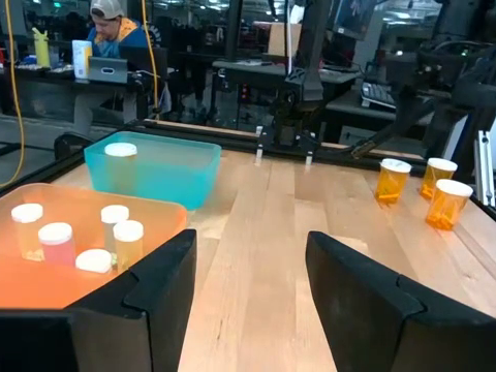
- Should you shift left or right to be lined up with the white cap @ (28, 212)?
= left
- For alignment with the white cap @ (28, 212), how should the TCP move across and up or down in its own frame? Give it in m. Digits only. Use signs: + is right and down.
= (-0.198, 0.074)
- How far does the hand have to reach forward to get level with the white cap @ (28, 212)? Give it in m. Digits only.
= 0.196
